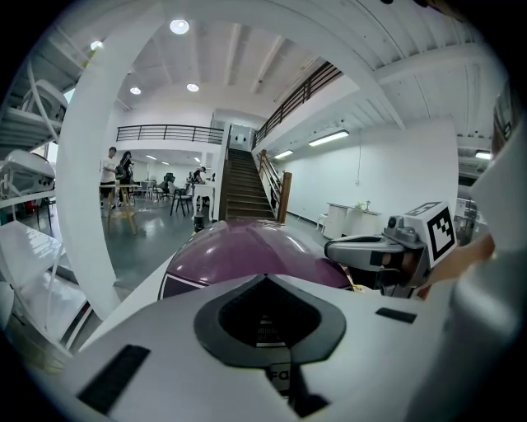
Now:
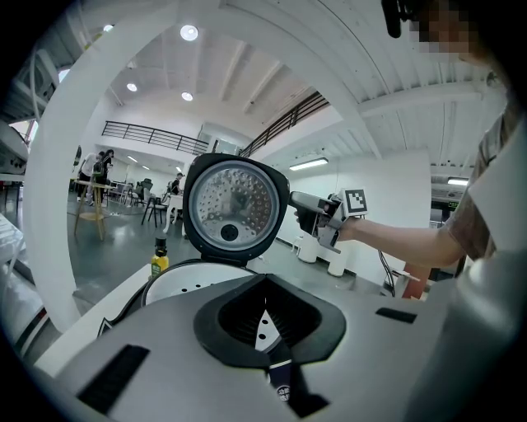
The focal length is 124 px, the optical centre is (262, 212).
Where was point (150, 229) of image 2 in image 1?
[179, 218]
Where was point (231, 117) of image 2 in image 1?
[241, 100]
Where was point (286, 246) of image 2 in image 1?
[311, 224]
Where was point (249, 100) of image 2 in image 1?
[256, 80]
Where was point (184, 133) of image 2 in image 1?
[196, 124]
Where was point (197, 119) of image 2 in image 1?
[207, 108]
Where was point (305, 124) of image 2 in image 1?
[319, 97]
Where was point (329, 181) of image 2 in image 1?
[352, 155]
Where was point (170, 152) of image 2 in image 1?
[186, 145]
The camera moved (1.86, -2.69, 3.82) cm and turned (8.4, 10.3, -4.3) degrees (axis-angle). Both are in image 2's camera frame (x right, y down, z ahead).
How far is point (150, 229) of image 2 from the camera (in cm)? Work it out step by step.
In image 1: (179, 218)
Lens distortion: too large to triangulate
Depth ≈ 202.5 cm
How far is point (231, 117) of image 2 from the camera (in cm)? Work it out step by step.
In image 1: (241, 100)
Lens distortion: too large to triangulate
Depth ≈ 573.3 cm
